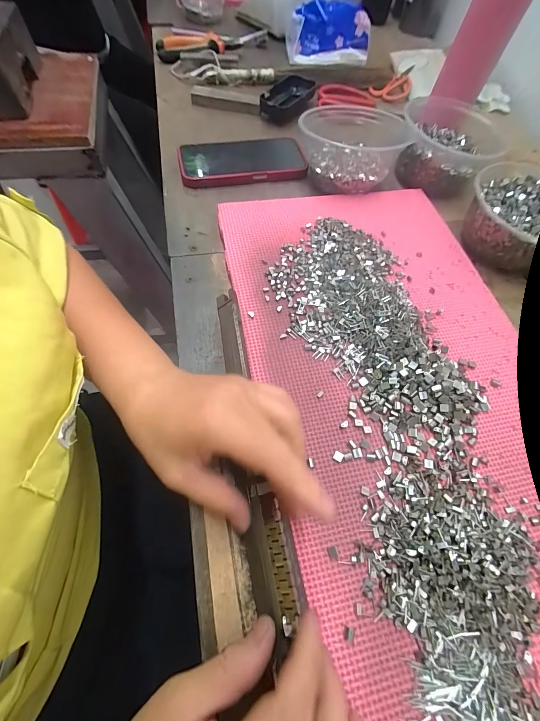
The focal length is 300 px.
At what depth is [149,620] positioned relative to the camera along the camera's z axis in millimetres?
338

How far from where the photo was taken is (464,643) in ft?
0.596

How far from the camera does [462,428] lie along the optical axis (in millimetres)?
244

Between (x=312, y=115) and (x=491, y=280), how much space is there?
0.301 m

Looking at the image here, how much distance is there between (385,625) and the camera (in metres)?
0.187

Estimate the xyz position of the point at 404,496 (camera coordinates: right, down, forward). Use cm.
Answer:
(9.8, 9.9, 21.9)

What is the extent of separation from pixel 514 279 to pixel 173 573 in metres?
0.540

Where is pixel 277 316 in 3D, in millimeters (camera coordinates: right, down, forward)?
(7, -42, 287)

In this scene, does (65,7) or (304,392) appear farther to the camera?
(65,7)

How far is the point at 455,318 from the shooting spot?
0.301 m

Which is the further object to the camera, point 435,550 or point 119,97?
point 119,97

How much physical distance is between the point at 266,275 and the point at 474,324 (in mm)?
214

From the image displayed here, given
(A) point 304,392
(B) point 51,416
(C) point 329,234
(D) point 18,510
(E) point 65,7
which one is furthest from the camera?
(E) point 65,7

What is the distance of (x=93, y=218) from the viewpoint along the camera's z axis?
0.606 m

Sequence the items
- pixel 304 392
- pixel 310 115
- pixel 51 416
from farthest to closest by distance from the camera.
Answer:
1. pixel 310 115
2. pixel 304 392
3. pixel 51 416

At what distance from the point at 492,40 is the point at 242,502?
0.587 metres

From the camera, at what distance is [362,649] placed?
0.594 ft

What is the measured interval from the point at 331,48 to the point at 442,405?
0.701 metres

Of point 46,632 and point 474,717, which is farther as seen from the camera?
point 46,632

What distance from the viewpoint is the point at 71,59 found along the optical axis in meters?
0.589

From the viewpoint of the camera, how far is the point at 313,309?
291 mm

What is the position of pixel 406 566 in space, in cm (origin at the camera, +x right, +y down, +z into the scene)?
(9.0, 13.6, 19.8)

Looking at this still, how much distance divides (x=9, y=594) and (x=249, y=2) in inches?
38.10
